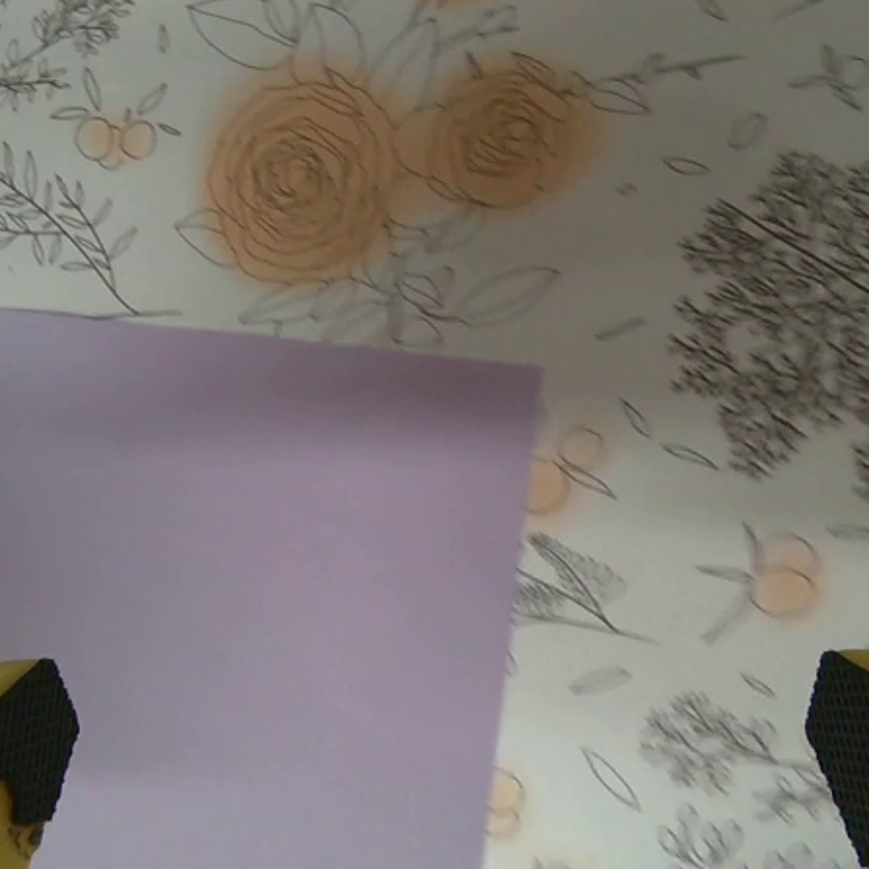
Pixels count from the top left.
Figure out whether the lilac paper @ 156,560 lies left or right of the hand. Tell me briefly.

Left, that's it.

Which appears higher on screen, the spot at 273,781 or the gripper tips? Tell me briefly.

In the photo, the gripper tips appear higher than the spot at 273,781.

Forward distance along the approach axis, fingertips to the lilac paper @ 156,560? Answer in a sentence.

That'd be 62 mm.

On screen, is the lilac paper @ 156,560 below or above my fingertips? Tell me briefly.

In the camera image, the lilac paper @ 156,560 is above the fingertips.

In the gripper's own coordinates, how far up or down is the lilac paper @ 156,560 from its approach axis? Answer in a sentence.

It's 27 mm down in the gripper's frame.

